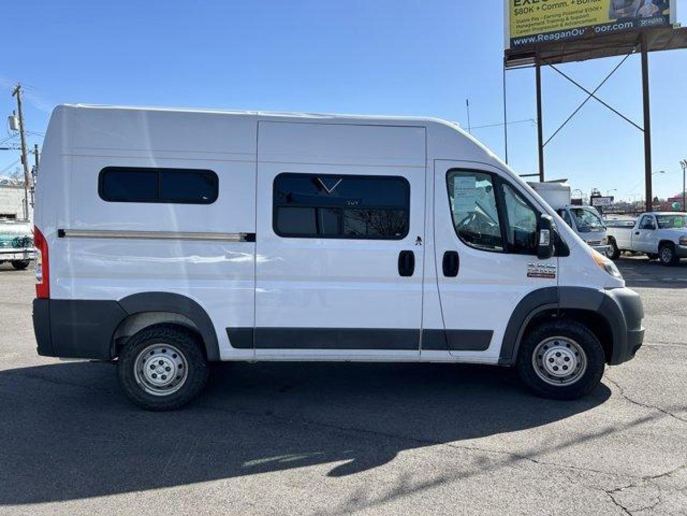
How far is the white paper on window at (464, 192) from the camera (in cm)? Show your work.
Edge pixels: (464, 175), (464, 213)
Physical span: about 34.2 cm
Span in the image = 213 - 175 = 38 px
Focal length: about 530 px
Distance = focal length * physical span / span in the image = 530 * 34.2 / 38 = 477.0 cm
